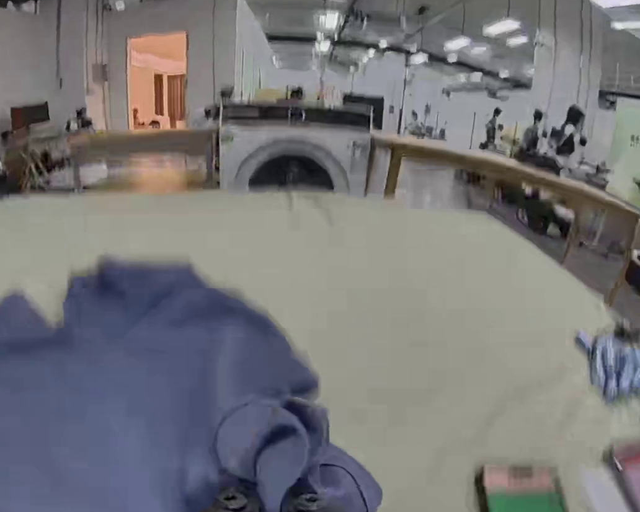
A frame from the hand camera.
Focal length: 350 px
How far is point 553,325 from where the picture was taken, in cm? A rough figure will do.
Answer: 45 cm
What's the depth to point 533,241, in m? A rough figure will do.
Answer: 3.35 m
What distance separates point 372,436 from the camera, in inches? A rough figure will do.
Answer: 9 in
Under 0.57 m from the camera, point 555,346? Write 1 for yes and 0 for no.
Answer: 1
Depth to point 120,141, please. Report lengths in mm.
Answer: 1348 mm
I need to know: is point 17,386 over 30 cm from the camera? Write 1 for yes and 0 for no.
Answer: 0
